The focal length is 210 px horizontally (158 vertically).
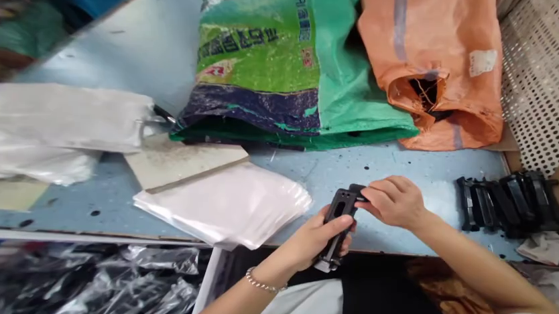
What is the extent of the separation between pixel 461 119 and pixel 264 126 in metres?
0.557

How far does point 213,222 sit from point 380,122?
0.426 metres

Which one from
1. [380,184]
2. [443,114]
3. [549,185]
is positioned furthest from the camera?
[443,114]

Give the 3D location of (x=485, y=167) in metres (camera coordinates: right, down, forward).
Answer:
(0.536, 0.025, 0.433)

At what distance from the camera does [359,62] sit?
549 mm

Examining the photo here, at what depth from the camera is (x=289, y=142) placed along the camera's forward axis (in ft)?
1.694

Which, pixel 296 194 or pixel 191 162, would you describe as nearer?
pixel 296 194

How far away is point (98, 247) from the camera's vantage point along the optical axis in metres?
0.809

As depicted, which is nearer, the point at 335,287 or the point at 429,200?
the point at 335,287

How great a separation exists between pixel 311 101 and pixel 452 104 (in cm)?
41.7

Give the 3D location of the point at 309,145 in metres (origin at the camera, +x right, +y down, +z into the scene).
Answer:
(0.070, -0.035, 0.507)

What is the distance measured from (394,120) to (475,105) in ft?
0.957

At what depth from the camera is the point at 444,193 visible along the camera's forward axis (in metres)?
0.407

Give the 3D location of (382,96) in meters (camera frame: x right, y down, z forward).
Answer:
(0.264, -0.211, 0.532)

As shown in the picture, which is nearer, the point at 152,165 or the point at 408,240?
the point at 408,240

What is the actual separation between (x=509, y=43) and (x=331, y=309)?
1.053 meters

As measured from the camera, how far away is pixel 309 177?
47.4 centimetres

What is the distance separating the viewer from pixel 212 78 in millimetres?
570

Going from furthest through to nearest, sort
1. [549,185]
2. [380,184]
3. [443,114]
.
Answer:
[443,114], [549,185], [380,184]

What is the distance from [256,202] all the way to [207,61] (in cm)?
51.4

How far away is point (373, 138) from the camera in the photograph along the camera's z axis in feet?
1.687

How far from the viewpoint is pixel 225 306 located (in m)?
0.259

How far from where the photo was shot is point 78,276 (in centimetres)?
75.2
